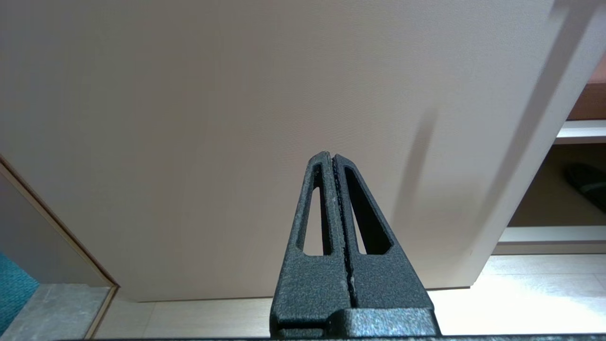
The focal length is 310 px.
[request] Calculate the distance from the surface at [253, 94] to the surface at [314, 36].
[reply] 0.119 metres
[request] I'm trying to tell which is farther from the camera, the surface at [62, 325] or the surface at [329, 27].
[reply] the surface at [62, 325]
[request] Compute the depth difference, the surface at [46, 175] minus the surface at [253, 94].
[reply] 0.105 metres
[request] Quick check: how far is the surface at [62, 325] from the surface at [471, 307]?
[reply] 1.096 metres
[request] Tell me which of the surface at [314, 36] and the surface at [471, 307] sits nearer to the lens.
[reply] the surface at [314, 36]
[request] Quick check: how far is the surface at [46, 175] from the surface at [121, 227]?
[reply] 0.166 metres
[request] Work out how far the surface at [121, 227] is from the camera's viewpoint.
[reply] 0.653 metres
